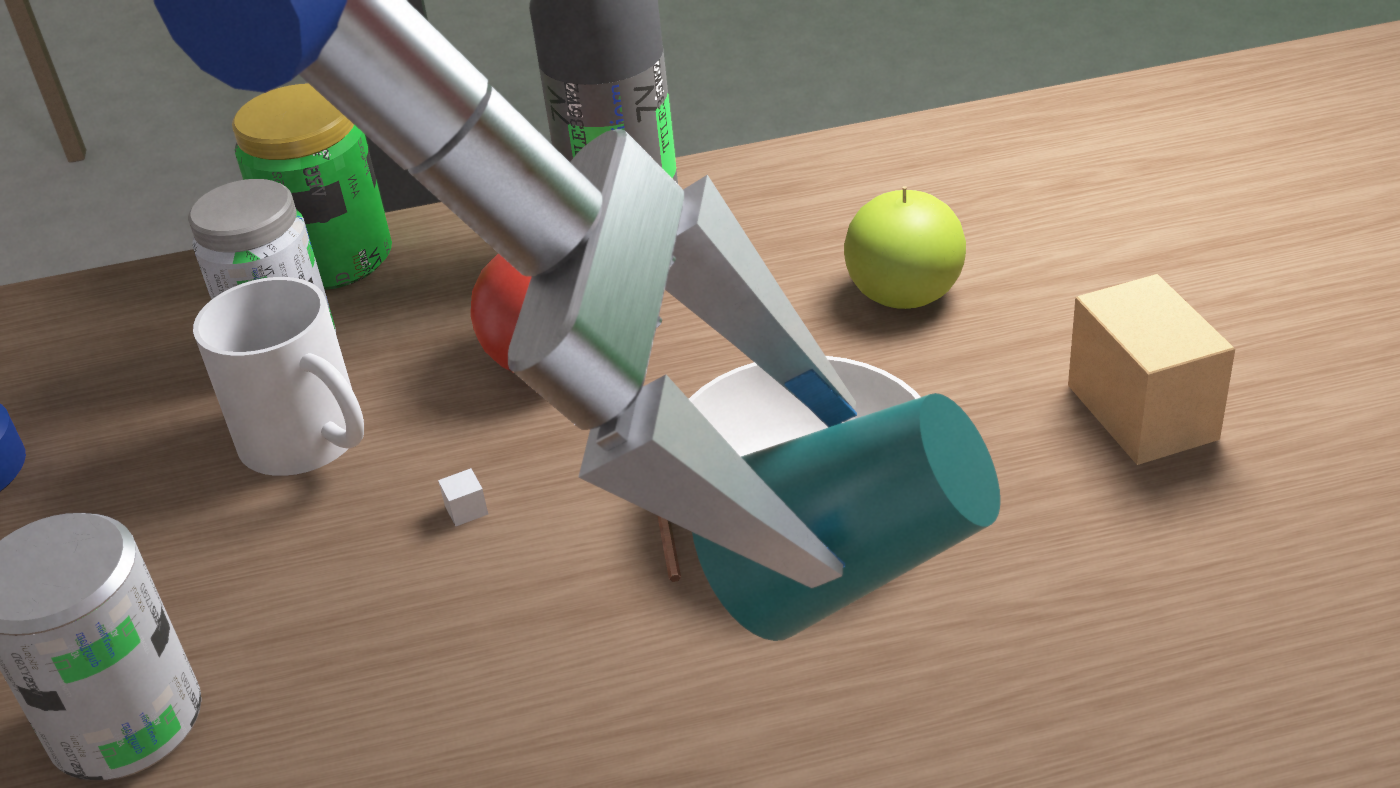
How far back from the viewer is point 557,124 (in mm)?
931

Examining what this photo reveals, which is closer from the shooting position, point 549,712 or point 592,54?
point 549,712

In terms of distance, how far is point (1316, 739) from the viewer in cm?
68.1

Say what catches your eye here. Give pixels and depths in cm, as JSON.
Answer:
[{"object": "jar", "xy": [318, 177], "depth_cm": 96.8}, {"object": "box", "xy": [1149, 368], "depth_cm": 78.9}]

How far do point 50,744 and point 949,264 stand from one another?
0.55 meters

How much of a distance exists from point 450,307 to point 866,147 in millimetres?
327

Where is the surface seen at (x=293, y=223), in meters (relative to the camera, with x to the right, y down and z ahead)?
(-0.243, -0.102, 0.916)

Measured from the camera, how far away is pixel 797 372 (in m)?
0.63

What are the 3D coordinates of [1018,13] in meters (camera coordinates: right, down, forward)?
(0.652, -0.779, 3.137)

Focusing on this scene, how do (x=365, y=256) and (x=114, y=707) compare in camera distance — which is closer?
(x=114, y=707)

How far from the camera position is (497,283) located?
2.913 feet

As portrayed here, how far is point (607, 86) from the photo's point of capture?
900 millimetres

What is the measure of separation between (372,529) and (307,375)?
9.3 centimetres

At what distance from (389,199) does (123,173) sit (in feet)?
2.55

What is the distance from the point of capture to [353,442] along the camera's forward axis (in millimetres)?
852

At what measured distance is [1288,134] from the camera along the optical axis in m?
1.07

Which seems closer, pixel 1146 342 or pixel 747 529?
pixel 747 529

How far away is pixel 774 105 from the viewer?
115.22 inches
